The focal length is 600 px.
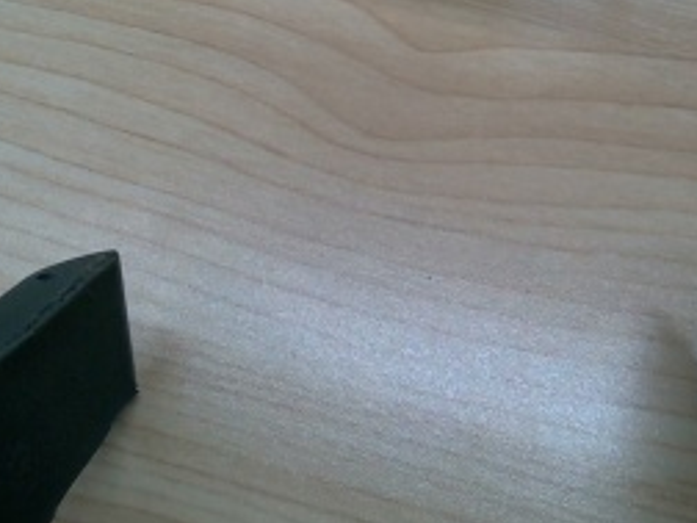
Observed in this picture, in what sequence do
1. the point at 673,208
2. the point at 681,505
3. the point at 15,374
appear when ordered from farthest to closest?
the point at 673,208
the point at 681,505
the point at 15,374

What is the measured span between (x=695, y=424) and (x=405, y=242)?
5.5cm

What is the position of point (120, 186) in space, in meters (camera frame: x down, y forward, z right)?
(-0.014, 0.114, -0.043)

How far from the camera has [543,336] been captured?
0.100 metres

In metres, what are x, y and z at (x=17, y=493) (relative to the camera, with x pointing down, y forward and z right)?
(0.024, 0.064, -0.034)

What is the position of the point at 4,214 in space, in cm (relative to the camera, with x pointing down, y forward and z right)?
(-0.9, 11.3, -6.4)

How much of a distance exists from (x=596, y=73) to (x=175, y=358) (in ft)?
0.328

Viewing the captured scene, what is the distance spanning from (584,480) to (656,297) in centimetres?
3.4

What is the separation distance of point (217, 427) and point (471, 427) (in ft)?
0.131

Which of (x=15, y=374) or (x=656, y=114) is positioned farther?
(x=656, y=114)

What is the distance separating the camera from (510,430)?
0.094 m

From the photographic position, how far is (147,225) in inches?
4.36

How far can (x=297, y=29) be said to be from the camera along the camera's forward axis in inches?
5.12

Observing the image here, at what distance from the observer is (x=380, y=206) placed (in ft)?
0.364

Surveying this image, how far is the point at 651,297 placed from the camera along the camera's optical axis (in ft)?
0.335

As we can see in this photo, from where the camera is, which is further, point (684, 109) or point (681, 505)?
point (684, 109)

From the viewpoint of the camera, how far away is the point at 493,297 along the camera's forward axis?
10.3 cm

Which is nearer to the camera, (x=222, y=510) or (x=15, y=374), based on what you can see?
(x=15, y=374)

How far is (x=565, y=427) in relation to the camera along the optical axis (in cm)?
9.4

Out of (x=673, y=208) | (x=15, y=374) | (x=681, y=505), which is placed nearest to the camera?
(x=15, y=374)

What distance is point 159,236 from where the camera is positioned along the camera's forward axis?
0.360 ft

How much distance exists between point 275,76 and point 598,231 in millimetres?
71

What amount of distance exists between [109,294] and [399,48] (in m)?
0.081
